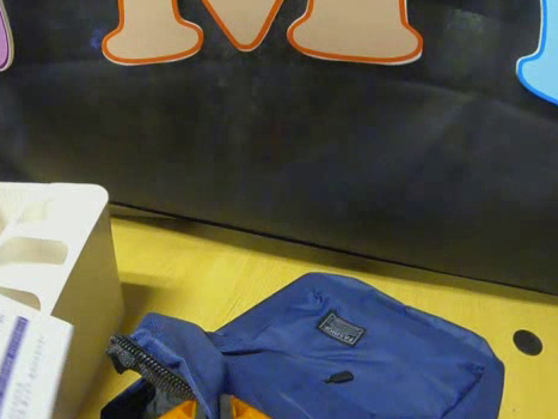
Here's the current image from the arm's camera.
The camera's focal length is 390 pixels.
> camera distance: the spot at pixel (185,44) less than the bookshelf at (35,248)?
no
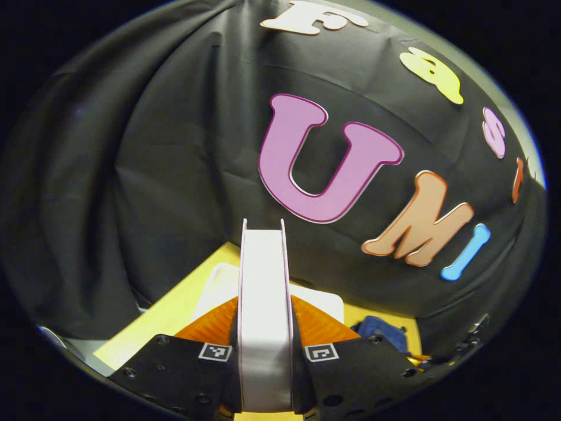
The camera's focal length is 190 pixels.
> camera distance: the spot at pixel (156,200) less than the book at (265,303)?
no
